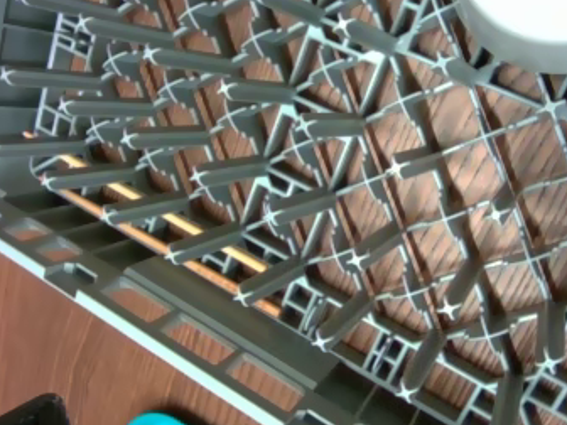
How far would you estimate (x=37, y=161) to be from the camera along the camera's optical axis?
1.514ft

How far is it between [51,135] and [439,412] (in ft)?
1.191

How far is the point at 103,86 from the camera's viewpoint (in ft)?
1.414

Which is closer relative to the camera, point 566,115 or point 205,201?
point 566,115

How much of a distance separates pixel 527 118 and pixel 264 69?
0.578 ft

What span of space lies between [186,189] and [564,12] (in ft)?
0.955

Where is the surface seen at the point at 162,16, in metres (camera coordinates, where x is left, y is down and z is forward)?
(0.087, -0.143, 0.410)

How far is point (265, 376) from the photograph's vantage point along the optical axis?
38.4 centimetres

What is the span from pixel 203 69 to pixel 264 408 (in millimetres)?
224

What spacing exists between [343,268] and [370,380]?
3.39 inches

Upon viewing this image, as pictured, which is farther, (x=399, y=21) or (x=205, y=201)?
(x=205, y=201)

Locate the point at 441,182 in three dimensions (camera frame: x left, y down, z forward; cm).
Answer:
(-10.0, -1.9, 33.8)

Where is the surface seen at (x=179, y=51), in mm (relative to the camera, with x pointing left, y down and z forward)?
(67, -106, 370)

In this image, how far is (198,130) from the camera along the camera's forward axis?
404 mm

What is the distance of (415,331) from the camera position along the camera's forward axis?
1.181 feet

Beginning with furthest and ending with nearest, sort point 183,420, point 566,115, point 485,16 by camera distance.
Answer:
point 183,420
point 566,115
point 485,16

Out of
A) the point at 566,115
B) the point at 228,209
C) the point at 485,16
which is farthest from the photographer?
the point at 228,209

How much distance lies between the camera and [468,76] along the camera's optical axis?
30.9 cm

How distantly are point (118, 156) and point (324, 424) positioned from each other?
0.265m

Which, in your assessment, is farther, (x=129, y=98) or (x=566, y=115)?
(x=129, y=98)

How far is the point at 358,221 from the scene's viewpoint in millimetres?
370

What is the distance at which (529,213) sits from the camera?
0.320 metres

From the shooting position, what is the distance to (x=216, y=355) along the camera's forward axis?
0.422m
